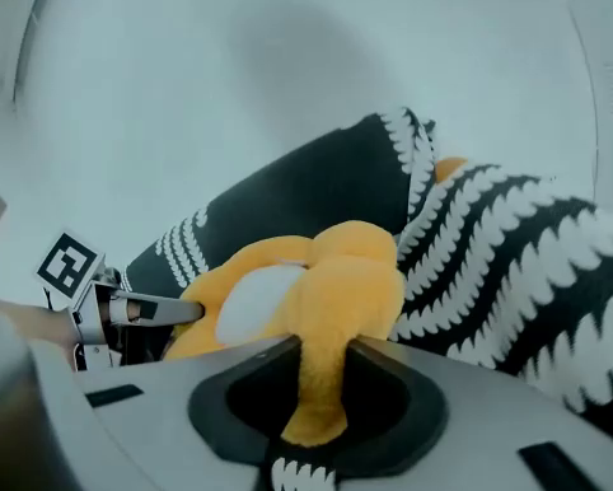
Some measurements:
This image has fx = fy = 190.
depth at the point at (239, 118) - 39.3 centimetres
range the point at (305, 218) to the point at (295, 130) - 20.3 centimetres
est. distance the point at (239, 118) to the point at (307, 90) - 17.0 centimetres
